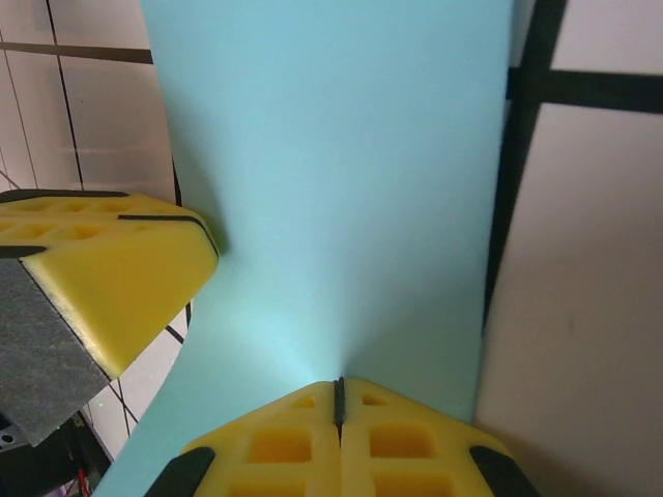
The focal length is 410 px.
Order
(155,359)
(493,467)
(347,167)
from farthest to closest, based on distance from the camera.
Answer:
(155,359)
(347,167)
(493,467)

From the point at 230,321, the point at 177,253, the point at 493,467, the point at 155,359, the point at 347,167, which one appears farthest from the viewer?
the point at 155,359

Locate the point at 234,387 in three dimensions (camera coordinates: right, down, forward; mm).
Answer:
(-32, 44, 134)

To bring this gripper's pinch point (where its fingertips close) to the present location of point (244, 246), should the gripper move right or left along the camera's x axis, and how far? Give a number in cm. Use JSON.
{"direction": "left", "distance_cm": 2.5}

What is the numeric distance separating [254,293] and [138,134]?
73mm

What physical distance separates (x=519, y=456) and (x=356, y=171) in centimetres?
5.7

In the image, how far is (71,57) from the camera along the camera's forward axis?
164 mm

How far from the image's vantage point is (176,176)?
0.418 feet

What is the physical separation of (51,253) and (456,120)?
0.086 metres

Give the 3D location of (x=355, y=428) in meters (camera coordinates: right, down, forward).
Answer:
(0.004, 0.029, 0.068)

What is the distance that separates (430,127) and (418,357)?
42 mm

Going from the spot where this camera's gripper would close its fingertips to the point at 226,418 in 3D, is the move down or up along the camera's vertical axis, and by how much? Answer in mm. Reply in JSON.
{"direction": "down", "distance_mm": 23}

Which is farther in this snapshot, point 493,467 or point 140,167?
point 140,167

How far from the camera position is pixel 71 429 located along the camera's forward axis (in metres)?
0.374

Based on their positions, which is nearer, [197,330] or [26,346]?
[26,346]

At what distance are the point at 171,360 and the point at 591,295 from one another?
0.164m

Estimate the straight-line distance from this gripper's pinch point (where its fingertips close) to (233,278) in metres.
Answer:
0.048

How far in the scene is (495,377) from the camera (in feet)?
0.220

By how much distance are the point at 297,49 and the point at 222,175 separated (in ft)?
0.138

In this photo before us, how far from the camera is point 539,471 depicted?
0.066 m

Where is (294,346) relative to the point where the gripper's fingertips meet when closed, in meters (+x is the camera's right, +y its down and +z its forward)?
(-0.011, -0.010, 0.013)

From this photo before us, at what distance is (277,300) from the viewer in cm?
10.6

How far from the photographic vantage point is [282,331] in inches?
4.25

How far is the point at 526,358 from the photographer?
0.063 m

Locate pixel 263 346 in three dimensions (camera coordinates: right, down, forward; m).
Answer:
(-0.019, 0.027, 0.117)

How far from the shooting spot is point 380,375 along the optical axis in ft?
0.282
